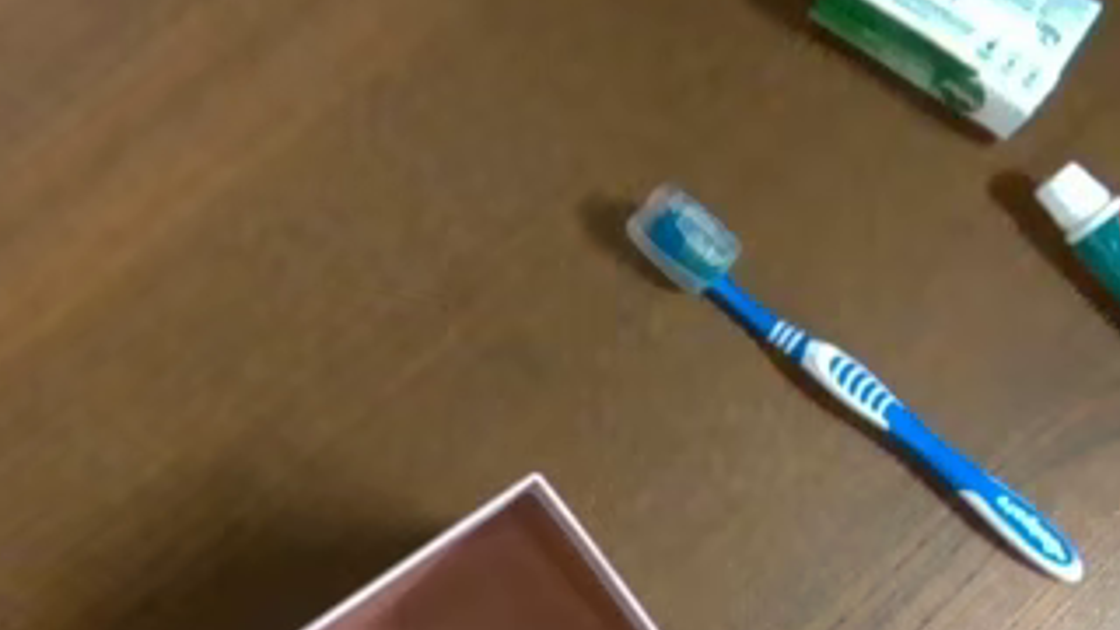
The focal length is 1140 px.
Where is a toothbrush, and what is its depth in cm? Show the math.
Position in the image: (684, 239)
Endpoints: (646, 206), (1059, 579)
Apparent size = √((1059 - 646)² + (579 - 206)²) = 557 px
Physical size ≈ 18.7 cm
Depth = focal length × physical size / apparent size = 1140 × 18.7 / 557 = 38.3 cm
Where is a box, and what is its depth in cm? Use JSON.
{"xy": [950, 8], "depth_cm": 39.7}
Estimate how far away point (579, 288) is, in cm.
40.1
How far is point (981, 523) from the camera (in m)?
0.386
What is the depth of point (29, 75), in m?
0.413
